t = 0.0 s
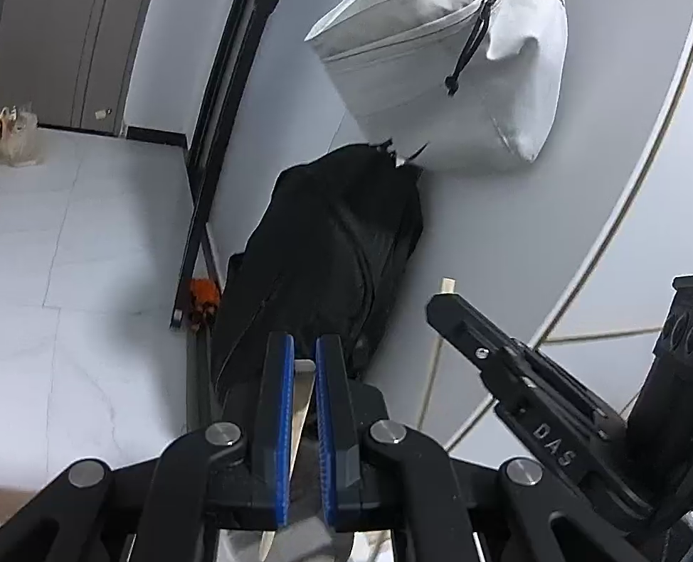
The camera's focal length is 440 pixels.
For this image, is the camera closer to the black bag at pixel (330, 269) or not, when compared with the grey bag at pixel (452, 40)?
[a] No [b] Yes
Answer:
a
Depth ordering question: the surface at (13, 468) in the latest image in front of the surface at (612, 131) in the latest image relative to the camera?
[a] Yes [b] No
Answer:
b
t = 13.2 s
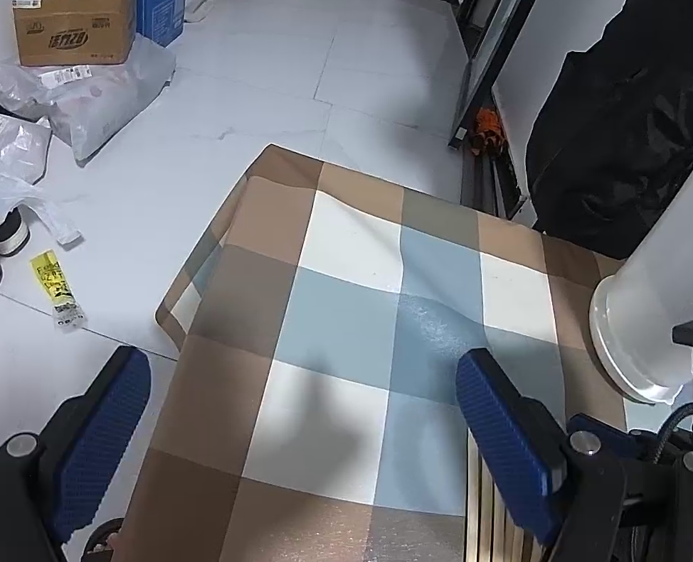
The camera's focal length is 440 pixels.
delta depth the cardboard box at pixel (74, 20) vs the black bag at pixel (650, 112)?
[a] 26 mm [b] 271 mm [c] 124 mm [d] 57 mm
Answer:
b
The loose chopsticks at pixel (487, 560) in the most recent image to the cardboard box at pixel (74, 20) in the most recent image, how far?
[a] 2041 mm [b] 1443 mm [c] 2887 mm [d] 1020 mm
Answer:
d
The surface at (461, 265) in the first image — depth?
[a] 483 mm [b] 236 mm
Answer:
a
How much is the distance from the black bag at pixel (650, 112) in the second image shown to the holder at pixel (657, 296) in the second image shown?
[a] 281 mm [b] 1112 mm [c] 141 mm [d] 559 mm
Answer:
a
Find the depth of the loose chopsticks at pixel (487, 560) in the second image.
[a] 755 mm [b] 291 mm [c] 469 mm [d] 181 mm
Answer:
d
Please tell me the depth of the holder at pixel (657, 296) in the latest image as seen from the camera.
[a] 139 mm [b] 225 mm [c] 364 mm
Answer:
b
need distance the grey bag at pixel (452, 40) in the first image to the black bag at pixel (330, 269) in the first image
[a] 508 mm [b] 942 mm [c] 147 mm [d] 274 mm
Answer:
d
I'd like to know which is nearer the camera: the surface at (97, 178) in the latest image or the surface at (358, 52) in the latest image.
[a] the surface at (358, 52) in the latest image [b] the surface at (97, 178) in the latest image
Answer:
b
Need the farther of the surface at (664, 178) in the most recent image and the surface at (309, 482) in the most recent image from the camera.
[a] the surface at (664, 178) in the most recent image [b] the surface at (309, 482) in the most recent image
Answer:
a
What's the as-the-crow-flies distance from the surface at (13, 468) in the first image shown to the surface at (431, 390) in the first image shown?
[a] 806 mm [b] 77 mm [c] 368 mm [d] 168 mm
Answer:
a
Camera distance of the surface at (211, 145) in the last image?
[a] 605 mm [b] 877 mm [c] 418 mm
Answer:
b
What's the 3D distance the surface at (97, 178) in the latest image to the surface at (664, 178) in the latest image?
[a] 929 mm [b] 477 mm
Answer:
a
